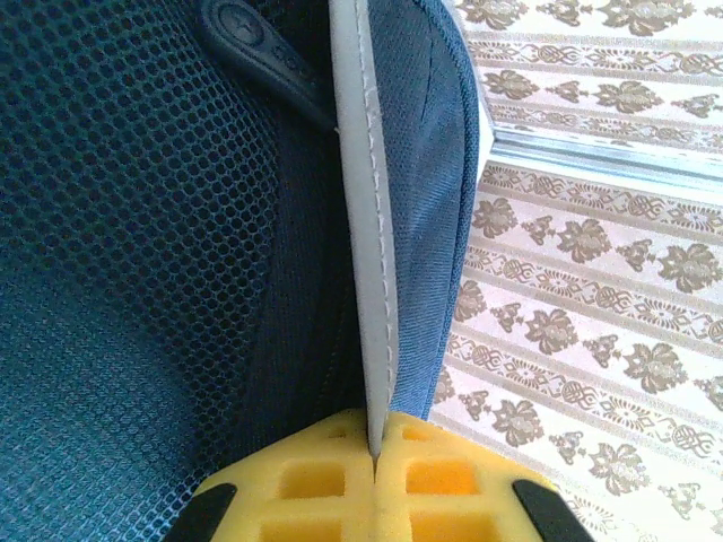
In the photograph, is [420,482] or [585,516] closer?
[420,482]

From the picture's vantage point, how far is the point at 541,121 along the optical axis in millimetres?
626

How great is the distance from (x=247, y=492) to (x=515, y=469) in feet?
0.131

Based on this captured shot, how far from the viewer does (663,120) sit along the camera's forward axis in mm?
518

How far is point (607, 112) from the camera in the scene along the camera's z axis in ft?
1.786

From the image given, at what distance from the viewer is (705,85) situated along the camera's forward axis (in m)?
0.440

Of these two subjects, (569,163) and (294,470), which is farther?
(569,163)

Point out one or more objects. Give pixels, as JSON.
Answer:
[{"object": "student bag", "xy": [136, 226]}]

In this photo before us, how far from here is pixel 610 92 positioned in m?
0.507

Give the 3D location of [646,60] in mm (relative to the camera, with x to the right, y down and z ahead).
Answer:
(282, -212, 437)

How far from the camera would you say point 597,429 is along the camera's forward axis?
594mm

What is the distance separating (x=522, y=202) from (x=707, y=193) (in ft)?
0.779

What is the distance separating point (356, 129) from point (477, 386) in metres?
0.653

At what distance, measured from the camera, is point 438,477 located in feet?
0.234

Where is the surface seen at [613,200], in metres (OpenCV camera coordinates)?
(0.362, -0.104, 0.637)

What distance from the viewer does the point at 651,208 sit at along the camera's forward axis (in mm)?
614

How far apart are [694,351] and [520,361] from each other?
217 millimetres
